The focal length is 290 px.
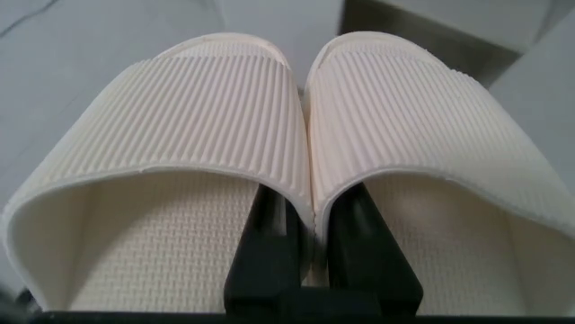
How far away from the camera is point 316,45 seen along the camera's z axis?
538 mm

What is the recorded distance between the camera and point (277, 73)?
128 mm

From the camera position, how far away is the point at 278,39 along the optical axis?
0.58 m

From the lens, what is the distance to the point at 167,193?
122mm
